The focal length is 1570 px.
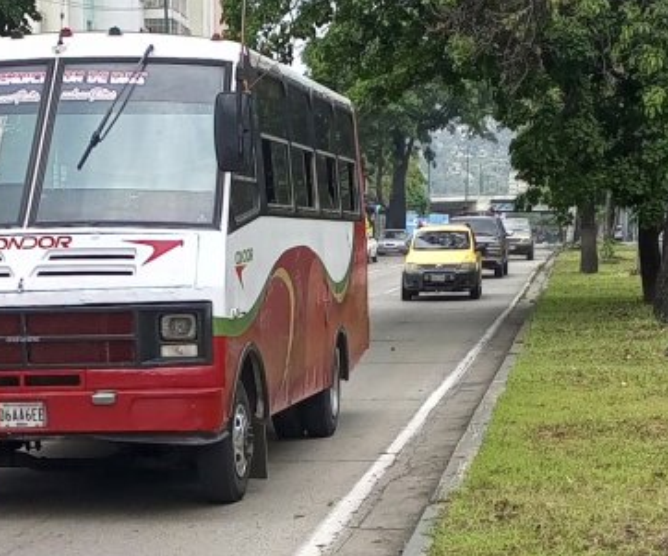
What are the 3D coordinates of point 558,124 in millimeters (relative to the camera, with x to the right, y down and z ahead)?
(3584, -2455, 25292)

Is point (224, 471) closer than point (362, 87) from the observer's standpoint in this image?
Yes

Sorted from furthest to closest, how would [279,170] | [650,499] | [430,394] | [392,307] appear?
[392,307] > [430,394] > [279,170] > [650,499]

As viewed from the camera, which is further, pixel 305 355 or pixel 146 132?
pixel 305 355

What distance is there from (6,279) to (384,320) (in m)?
20.7

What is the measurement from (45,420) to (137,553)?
41.7 inches

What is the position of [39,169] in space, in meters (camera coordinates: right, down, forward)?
(-1.84, -0.68, 9.70)

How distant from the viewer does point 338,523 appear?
9.80 metres

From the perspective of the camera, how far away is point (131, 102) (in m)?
9.95

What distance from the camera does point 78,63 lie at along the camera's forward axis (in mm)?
10095

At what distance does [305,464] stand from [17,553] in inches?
151

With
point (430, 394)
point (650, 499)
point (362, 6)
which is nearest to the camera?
point (650, 499)

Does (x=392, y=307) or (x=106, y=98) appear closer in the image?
(x=106, y=98)

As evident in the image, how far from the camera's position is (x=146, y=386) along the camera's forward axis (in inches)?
365

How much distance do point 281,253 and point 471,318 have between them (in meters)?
18.7

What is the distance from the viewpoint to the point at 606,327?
23.3 meters

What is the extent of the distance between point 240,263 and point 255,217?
0.62m

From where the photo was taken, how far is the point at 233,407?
32.0ft

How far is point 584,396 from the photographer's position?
48.2 feet

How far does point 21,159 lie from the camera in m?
9.76

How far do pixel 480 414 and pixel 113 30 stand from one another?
5494mm

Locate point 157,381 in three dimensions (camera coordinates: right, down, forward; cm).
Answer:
(-105, 61, 929)

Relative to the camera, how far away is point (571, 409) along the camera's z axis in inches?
541
